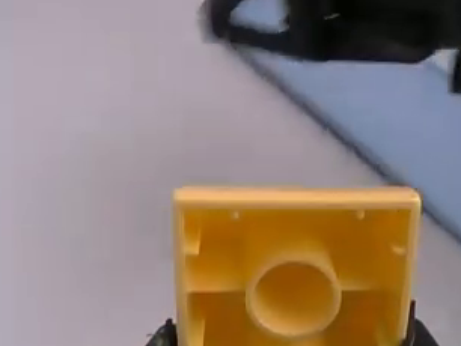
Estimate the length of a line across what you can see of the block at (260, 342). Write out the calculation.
Real size ≈ 3.2 cm
Edges: (178, 342), (407, 342)
Size in the image = 407 - 178 = 229 px
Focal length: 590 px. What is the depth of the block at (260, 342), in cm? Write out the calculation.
Depth = focal length * real size / size in the image = 590 * 3.2 / 229 = 8.2 cm
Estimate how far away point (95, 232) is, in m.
0.36
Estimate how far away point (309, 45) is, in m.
0.24
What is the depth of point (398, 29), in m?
0.25
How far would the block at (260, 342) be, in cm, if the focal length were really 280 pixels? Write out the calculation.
Depth = focal length * real size / size in the image = 280 * 3.2 / 229 = 3.9 cm
